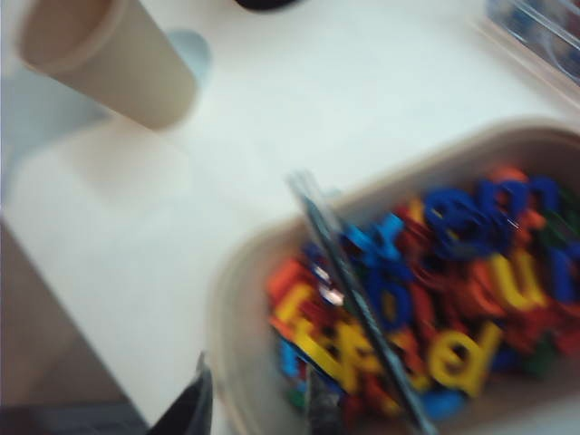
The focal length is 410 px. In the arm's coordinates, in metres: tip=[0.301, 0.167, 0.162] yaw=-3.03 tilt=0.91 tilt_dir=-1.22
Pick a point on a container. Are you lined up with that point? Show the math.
Container: at (542, 147)
Where the gripper would land if it went straight down: (344, 367)
Offset right in the picture ≈ 0.091 m
Offset up in the picture ≈ 0.090 m
Picture right, in the arm's axes = (cos(yaw), sin(yaw)) = (cos(-3.03), sin(-3.03)) = (-0.994, -0.111)
Picture up, in the arm's axes = (-sin(yaw), cos(yaw)) = (0.111, -0.994)
Move = offset right · picture right + offset up · picture up = 0.091 · (-0.994, -0.111) + 0.090 · (0.111, -0.994) = (-0.080, -0.100) m
Target = tip + move = (0.301, 0.167) + (-0.080, -0.100) = (0.221, 0.067) m
Distance to move = √((-0.080)² + (-0.100)²) = 0.128 m
Lined up (within 0.02 m)? 0.128 ≥ 0.02, so no
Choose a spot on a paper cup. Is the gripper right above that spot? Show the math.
Paper cup: at (103, 47)
Where the gripper would land if it went straight down: (344, 367)
Offset right in the picture ≈ -0.109 m
Offset up in the picture ≈ 0.152 m
Picture right, in the arm's axes = (cos(yaw), sin(yaw)) = (cos(-3.03), sin(-3.03)) = (-0.994, -0.111)
Picture up, in the arm's axes = (-sin(yaw), cos(yaw)) = (0.111, -0.994)
Move = offset right · picture right + offset up · picture up = -0.109 · (-0.994, -0.111) + 0.152 · (0.111, -0.994) = (0.125, -0.139) m
Target = tip + move = (0.301, 0.167) + (0.125, -0.139) = (0.426, 0.028) m
Distance to move = √(0.125² + (-0.139)²) = 0.187 m
Lined up (within 0.02 m)? 0.187 ≥ 0.02, so no
